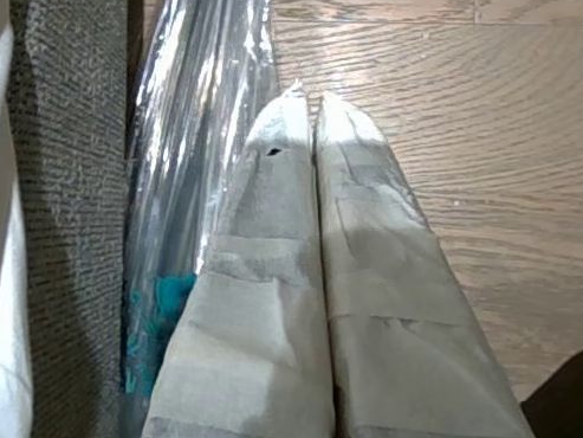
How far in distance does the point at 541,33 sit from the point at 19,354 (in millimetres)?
481

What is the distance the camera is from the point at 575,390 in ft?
1.993

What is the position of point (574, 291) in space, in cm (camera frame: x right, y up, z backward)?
(21.1, -5.4, -60.6)

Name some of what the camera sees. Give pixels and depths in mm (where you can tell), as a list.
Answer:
- sofa (65,76): 338 mm
- long clear plastic bag (202,63)

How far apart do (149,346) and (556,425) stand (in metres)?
0.314

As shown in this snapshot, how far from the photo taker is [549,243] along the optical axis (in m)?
0.604

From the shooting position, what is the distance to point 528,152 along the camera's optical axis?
602mm

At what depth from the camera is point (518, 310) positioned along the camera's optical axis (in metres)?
0.605

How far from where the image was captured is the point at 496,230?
60.3 cm

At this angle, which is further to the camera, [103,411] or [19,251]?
[103,411]

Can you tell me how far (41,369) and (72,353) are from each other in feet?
0.142

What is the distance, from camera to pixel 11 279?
261 millimetres

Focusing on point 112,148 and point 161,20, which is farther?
point 161,20

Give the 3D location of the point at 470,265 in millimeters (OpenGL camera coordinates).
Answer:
(135, -35, -606)

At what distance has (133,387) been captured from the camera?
1.678 feet

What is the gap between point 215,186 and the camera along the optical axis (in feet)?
1.802

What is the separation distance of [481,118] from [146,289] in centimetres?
28.4

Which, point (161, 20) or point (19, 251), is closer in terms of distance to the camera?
point (19, 251)
